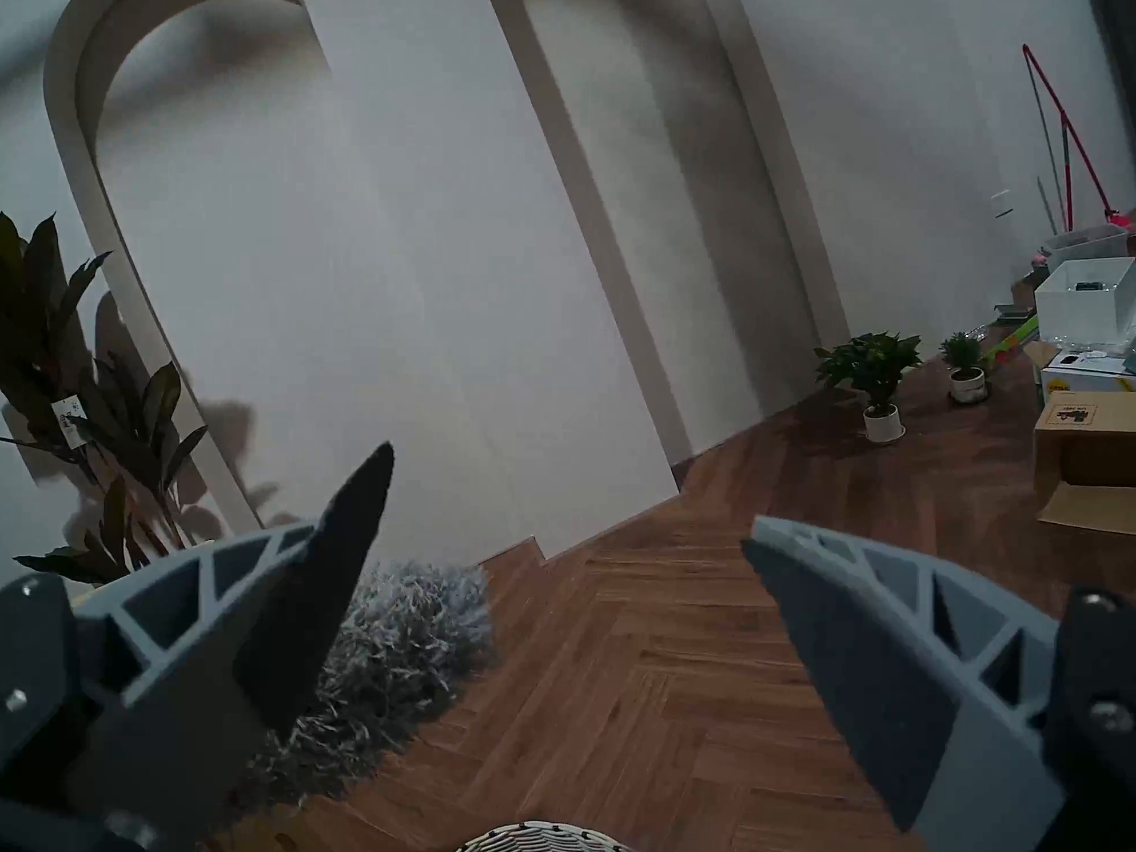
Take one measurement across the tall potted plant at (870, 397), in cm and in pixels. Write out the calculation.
True size ~ 34.1 cm
Endpoints: (866, 334), (874, 442)
Size in the image = sqrt((874 - 866)**2 + (442 - 334)**2) = 108 px
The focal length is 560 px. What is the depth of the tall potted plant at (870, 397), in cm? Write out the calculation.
Distance = focal length * true size / size in the image = 560 * 34.1 / 108 = 176.8 cm
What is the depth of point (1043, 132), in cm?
231.8
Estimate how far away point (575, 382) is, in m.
1.715
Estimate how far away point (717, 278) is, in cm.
198.9
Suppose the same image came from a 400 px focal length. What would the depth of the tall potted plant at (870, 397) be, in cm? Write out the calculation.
Distance = focal length * true size / size in the image = 400 * 34.1 / 108 = 126.3 cm
